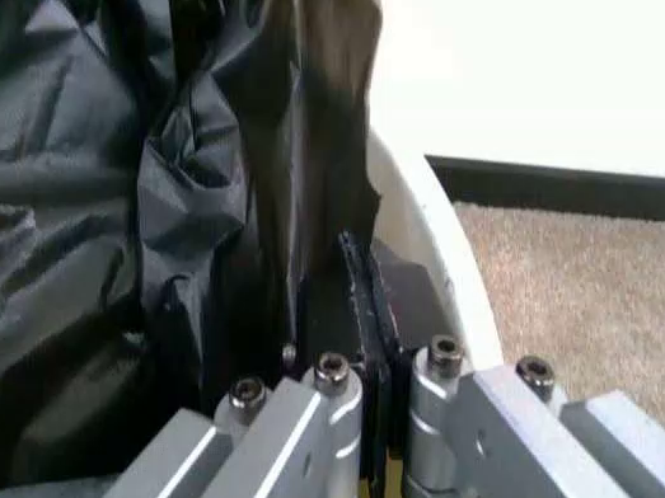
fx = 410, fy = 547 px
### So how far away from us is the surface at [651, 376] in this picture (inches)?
about 18.1 inches

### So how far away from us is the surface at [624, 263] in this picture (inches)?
about 20.7 inches

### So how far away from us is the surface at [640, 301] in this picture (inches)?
about 19.8 inches

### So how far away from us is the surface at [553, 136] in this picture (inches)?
about 18.3 inches

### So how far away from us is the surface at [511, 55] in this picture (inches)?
about 15.5 inches

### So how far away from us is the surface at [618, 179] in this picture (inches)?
about 20.3 inches

